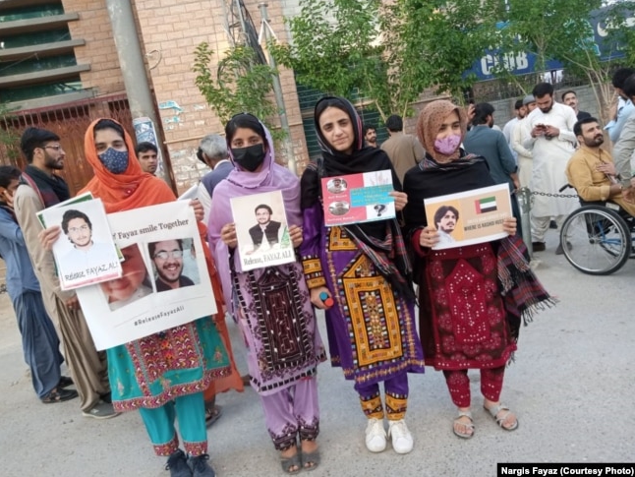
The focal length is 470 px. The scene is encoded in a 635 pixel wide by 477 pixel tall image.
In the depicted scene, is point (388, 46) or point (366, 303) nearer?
point (366, 303)

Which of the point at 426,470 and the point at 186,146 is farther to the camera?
the point at 186,146

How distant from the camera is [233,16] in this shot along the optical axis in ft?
23.4

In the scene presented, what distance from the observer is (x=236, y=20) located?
23.7ft

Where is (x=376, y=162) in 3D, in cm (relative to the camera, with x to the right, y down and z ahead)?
(26, -33, 207)

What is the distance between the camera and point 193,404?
220 cm

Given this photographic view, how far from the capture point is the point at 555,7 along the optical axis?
7801mm

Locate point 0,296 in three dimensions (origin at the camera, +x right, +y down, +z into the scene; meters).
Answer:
(-4.55, 0.83, 6.76)

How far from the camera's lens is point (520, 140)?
19.3 ft

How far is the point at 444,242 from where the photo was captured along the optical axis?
6.87ft

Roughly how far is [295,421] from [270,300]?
2.12ft

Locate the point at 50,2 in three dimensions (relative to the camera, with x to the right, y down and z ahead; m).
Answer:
(-4.52, -3.99, 7.97)

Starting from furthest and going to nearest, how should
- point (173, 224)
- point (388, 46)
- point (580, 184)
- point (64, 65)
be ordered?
point (64, 65), point (388, 46), point (580, 184), point (173, 224)

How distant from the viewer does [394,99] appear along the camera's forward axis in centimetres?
690

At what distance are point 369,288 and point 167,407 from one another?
1099 millimetres

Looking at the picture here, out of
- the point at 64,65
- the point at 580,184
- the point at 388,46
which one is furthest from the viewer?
the point at 64,65

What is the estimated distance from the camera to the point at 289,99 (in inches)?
306

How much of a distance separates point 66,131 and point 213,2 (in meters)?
3.18

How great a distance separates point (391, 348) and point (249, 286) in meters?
0.72

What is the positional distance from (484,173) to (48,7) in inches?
344

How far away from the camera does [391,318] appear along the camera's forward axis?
218 cm

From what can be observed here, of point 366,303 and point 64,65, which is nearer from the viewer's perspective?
point 366,303

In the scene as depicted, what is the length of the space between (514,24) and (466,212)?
6.93 metres
